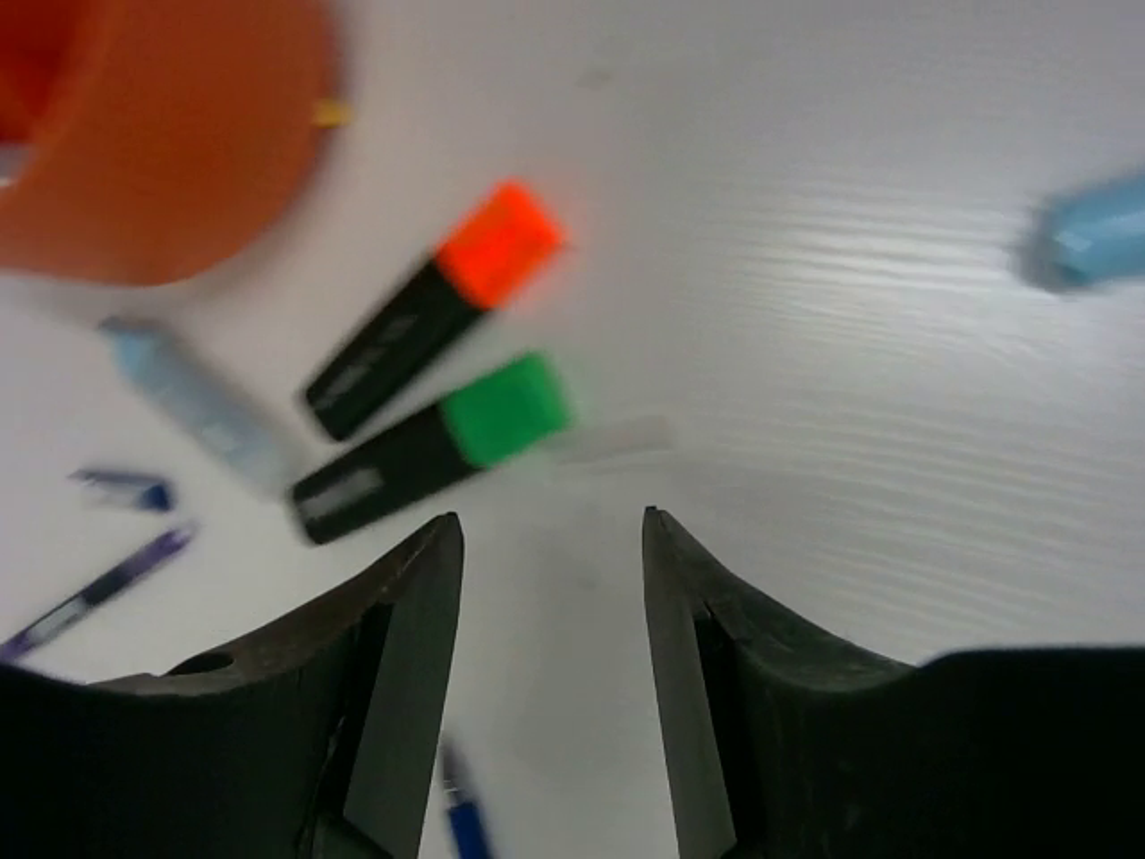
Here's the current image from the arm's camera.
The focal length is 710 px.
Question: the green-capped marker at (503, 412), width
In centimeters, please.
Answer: 2.4 cm

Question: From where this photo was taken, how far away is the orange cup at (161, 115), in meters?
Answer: 0.178 m

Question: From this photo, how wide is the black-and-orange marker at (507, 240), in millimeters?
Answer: 23 mm

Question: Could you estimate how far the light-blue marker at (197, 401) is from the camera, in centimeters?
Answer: 25.1 cm

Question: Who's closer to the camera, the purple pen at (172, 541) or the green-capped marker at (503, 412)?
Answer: the green-capped marker

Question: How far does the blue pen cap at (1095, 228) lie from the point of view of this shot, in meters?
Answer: 0.162 m

